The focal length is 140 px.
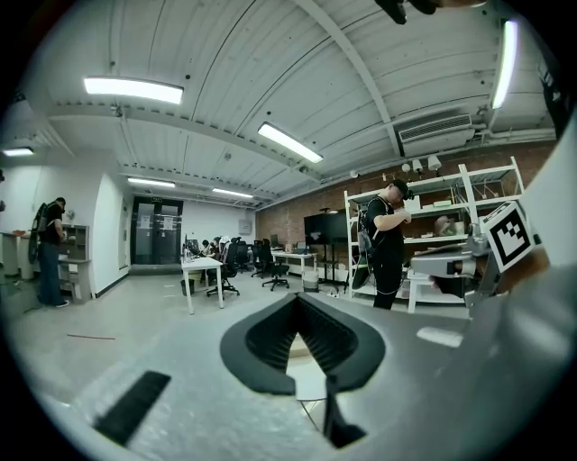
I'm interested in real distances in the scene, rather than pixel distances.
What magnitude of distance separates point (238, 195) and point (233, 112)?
331.8 cm

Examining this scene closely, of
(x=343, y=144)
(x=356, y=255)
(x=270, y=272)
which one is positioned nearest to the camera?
(x=343, y=144)

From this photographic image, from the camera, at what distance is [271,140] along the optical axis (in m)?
2.192

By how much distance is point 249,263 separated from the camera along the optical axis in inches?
194.83

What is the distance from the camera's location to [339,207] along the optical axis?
3203mm

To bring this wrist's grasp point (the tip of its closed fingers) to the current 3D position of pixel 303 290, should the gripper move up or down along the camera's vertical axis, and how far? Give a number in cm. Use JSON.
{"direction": "down", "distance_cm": 129.5}

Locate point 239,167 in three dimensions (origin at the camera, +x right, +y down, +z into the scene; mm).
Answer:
(-1271, -1430, 2982)

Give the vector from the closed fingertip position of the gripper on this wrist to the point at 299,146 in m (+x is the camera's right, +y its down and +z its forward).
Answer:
(0.099, -1.274, 1.752)

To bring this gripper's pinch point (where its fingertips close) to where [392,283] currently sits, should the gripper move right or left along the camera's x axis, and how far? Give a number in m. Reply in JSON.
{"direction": "right", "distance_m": 0.867}

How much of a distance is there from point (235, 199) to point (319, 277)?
3.850 metres

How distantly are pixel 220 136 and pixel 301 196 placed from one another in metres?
2.814

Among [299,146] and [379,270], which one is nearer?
[379,270]

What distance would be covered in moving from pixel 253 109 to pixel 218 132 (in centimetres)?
68.8

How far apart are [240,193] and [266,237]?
82.78 inches

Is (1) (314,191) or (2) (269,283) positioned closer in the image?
(2) (269,283)

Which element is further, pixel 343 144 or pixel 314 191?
pixel 314 191

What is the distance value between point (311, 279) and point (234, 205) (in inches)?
159.93

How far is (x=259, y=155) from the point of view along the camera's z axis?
7.637 feet

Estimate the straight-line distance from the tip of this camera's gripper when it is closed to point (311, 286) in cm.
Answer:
268.5

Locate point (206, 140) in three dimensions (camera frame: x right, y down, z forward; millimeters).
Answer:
(-1504, -1543, 1917)

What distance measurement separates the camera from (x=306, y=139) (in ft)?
7.174

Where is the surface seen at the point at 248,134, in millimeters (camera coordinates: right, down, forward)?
(-747, -1575, 1981)

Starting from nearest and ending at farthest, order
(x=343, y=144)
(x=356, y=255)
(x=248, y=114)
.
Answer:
1. (x=248, y=114)
2. (x=343, y=144)
3. (x=356, y=255)

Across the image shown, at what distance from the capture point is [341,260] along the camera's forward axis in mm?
3055

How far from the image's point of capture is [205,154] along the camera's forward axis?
2.294m

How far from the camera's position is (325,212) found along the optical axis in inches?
117.15

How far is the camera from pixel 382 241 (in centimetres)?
105.2
